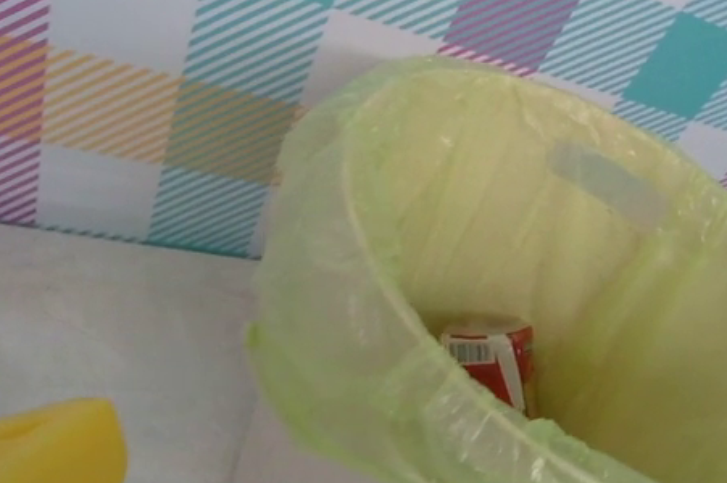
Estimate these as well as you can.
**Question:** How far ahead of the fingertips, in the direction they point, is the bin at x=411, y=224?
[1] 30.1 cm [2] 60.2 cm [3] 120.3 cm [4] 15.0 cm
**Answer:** [1] 30.1 cm

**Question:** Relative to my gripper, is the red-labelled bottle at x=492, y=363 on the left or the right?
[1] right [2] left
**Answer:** [1] right

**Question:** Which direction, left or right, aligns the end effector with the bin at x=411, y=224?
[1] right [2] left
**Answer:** [2] left

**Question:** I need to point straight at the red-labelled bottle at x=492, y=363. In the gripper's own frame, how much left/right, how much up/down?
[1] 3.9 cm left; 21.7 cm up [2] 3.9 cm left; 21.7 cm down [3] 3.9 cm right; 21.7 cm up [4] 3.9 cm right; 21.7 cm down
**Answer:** [4] 3.9 cm right; 21.7 cm down

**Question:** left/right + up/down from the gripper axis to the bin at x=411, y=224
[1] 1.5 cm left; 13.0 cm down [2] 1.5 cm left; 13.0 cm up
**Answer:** [1] 1.5 cm left; 13.0 cm down

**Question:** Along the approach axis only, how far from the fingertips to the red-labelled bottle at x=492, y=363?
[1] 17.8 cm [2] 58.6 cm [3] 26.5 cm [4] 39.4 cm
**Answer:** [3] 26.5 cm

